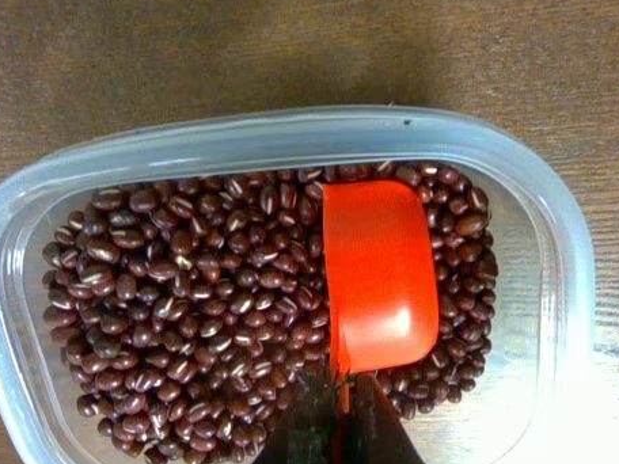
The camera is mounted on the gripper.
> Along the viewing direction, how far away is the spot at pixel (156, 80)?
17.7 cm
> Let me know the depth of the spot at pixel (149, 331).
13.5 cm
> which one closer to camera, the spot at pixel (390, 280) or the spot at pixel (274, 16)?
the spot at pixel (390, 280)
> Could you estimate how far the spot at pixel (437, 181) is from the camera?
13.0 cm
